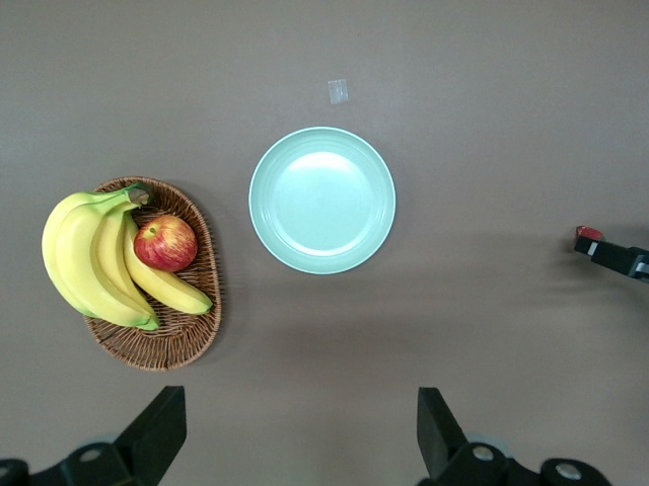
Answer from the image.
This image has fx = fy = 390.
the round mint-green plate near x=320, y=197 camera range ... 54.9 centimeters
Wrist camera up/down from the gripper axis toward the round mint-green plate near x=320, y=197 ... up
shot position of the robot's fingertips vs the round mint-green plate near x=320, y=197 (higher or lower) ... lower
